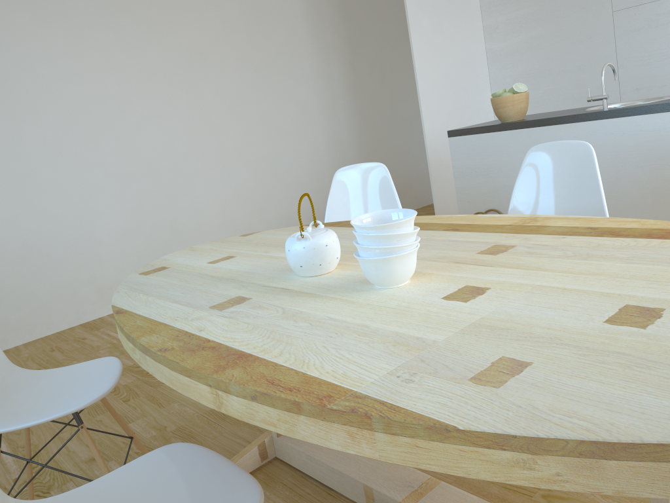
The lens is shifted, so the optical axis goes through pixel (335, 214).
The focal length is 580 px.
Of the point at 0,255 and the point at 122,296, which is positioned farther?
the point at 0,255

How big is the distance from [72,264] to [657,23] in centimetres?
446

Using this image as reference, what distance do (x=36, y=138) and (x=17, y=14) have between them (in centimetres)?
83

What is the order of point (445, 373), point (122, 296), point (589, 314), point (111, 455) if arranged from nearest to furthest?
point (445, 373)
point (589, 314)
point (122, 296)
point (111, 455)

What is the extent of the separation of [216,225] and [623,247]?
396 cm

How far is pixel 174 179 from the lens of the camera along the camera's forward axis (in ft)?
15.2

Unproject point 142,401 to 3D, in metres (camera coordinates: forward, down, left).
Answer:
(2.68, 0.87, 0.89)

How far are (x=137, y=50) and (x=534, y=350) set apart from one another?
426 centimetres

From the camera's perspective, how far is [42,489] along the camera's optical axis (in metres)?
2.09

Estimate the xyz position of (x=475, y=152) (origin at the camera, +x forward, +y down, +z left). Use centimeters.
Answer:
(325, -35, -79)

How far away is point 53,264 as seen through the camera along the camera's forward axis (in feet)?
13.3

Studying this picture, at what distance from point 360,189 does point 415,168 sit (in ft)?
12.8

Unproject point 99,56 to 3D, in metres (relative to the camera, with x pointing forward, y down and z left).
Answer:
(4.25, -1.16, 1.73)

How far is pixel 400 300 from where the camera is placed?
120 cm

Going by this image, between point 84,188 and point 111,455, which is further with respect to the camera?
point 84,188

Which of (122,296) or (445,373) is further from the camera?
(122,296)

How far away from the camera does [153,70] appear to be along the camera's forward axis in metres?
4.52

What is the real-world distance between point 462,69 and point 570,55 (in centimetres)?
84

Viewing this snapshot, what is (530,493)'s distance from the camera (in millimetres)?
1630

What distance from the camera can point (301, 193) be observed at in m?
5.48

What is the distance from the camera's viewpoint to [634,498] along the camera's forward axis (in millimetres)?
1543

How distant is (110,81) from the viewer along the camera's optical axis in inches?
170

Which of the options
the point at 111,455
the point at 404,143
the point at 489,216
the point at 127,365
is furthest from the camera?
the point at 404,143
